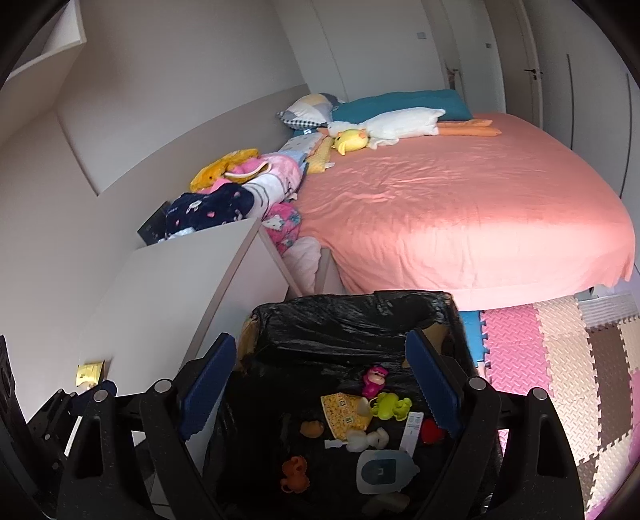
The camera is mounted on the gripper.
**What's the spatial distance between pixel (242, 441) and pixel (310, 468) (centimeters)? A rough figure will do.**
Just about 16 centimeters.

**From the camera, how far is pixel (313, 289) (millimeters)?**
Maybe 701 millimeters.

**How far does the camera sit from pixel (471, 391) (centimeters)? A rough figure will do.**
The camera is 6 centimeters from pixel (471, 391).

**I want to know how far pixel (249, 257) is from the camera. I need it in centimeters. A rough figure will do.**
Roughly 40 centimeters.

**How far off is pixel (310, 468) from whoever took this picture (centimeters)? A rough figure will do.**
I'd say 34 centimeters.

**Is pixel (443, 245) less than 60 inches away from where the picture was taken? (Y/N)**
Y

